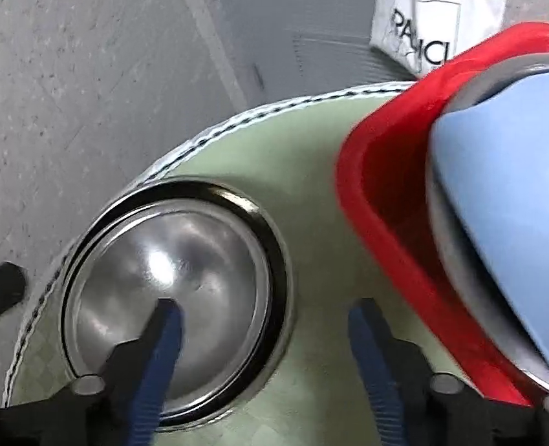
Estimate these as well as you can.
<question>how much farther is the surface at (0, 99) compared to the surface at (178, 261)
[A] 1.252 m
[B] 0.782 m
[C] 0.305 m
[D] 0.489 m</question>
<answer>D</answer>
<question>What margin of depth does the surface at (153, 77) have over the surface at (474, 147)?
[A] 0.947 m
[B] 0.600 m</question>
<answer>A</answer>
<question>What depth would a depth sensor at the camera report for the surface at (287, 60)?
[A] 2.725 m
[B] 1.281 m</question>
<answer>B</answer>
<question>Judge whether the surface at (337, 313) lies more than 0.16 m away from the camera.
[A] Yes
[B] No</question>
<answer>A</answer>
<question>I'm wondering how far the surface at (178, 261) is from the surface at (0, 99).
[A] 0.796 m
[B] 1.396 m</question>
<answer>A</answer>
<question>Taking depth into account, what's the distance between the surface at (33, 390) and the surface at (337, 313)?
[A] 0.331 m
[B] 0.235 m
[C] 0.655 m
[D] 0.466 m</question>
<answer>B</answer>
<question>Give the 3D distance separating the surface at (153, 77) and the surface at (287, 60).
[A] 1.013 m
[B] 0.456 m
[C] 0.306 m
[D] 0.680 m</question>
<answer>B</answer>
